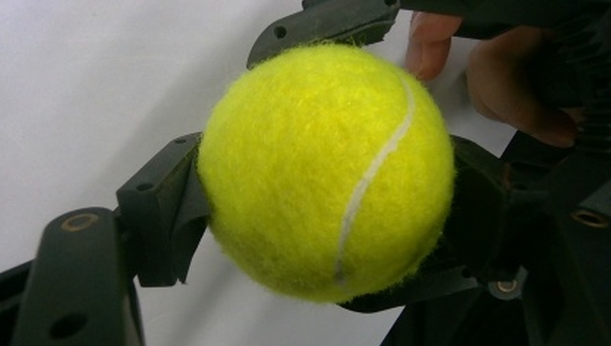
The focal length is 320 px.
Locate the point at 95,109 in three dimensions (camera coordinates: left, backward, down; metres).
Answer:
(0.091, -0.137, -0.028)

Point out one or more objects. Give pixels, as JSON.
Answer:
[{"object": "held ball", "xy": [324, 169]}]

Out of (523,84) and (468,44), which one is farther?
(468,44)

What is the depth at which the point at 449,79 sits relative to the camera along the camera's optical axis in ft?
0.58

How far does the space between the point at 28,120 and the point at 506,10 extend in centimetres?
17.5

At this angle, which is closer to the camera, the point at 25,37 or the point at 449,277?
the point at 449,277

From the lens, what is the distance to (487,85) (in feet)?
0.44

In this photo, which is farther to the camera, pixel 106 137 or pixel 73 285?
pixel 106 137

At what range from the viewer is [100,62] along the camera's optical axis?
0.14 meters

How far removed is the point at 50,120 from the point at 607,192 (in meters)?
0.20

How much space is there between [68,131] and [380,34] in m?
0.13

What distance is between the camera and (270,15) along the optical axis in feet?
0.50

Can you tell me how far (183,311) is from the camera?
15.5 cm

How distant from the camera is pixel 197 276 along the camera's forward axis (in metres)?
0.15

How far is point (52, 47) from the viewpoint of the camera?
131 mm

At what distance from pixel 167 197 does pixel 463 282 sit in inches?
3.41

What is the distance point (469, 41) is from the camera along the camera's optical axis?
0.575 feet

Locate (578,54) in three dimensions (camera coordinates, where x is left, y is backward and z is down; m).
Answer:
(-0.075, -0.087, -0.032)
